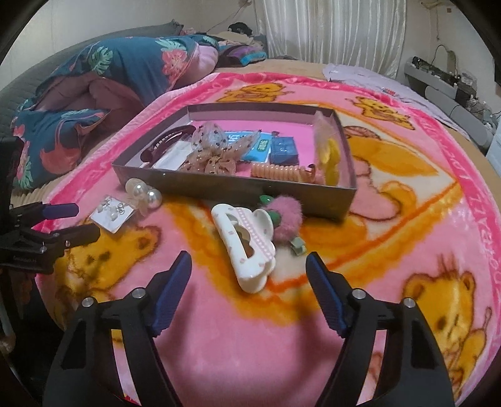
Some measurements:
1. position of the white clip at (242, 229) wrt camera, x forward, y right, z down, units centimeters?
[14.7, -0.4, 1.8]
